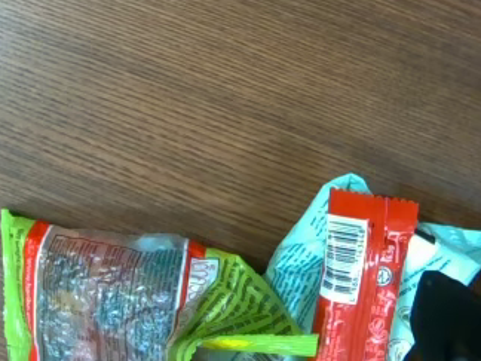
If a scanner read the photo column by column starting from the left, which would it reach first: the pale green packet at (120, 300) or the barcode at (345, 248)? Return JSON.
=> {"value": "the pale green packet"}
If a text caption were centered exactly between the pale green packet at (120, 300) and the red-and-white packet at (371, 220), on which side of the caption would the pale green packet at (120, 300) be: left or right? Return JSON.
=> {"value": "left"}
Assuming grippers parked at each side edge of the image and the closer one picks things up, will the left gripper pick up the red-and-white packet at (371, 220)? Return JSON.
=> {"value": "no"}
